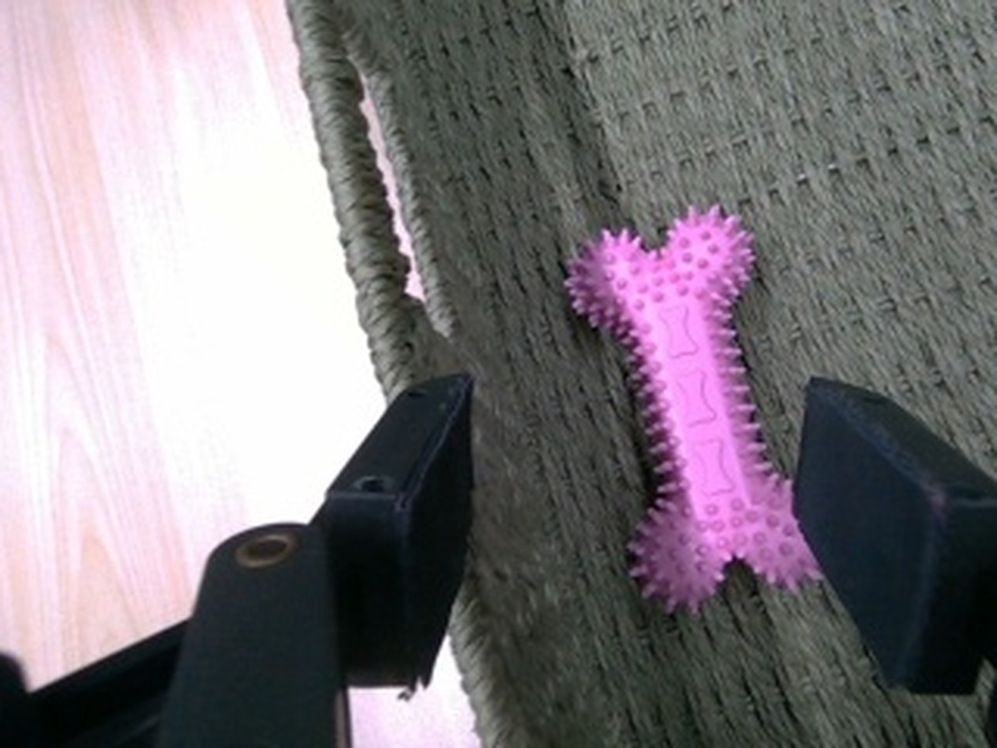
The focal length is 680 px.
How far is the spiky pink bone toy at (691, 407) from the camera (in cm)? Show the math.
Physical size: about 9.2 cm
Endpoints: (656, 253), (726, 560)
Apparent size = sqrt((726 - 656)^2 + (560 - 253)^2) = 315 px
Depth = focal length * physical size / apparent size = 680 * 9.2 / 315 = 19.9 cm
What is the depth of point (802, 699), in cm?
20.8
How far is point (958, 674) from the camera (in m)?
0.073
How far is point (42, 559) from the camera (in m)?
0.259
